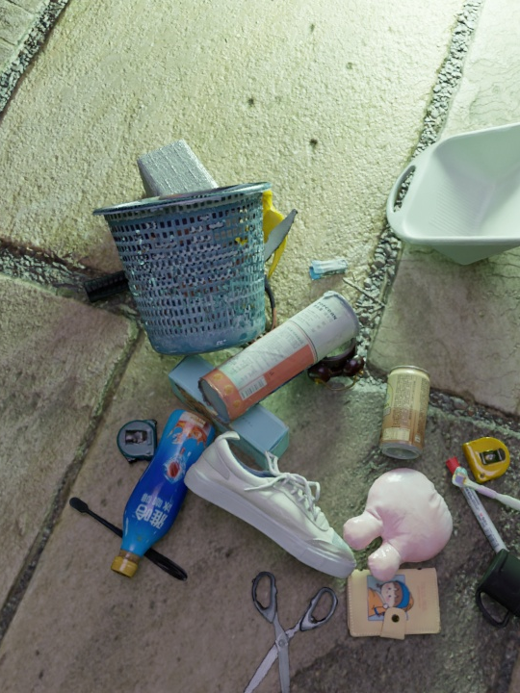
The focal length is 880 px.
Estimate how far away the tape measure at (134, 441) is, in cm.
117.0
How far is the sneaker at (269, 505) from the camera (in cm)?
108.7
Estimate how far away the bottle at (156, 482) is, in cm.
112.1
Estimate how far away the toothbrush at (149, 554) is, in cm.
112.4
